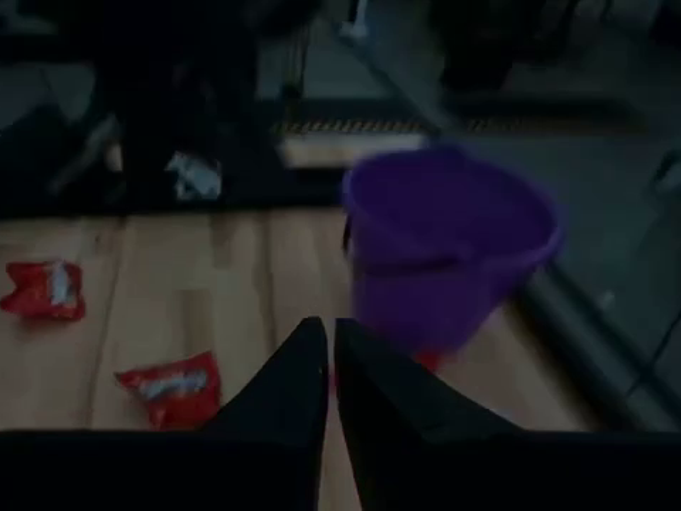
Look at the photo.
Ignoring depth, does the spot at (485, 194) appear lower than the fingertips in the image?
No.
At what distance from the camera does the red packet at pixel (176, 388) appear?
~34.5 cm.
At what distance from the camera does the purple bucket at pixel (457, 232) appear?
~43.3 cm.
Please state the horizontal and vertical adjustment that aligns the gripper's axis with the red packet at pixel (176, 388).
Left: 9.5 cm; down: 15.7 cm.
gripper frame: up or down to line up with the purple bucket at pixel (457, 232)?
Down.
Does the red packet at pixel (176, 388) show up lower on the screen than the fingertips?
Yes.
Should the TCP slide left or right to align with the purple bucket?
Right.
